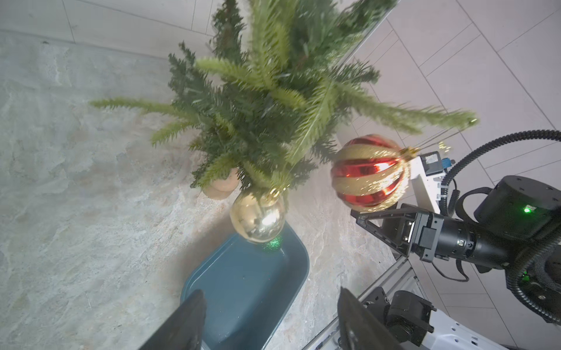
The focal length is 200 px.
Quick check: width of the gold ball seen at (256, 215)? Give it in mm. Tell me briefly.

Around 55 mm across.

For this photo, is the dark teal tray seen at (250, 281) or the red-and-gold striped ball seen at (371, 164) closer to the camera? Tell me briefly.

The red-and-gold striped ball is nearer.

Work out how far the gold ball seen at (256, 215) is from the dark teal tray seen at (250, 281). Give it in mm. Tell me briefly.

Roughly 268 mm in a straight line.

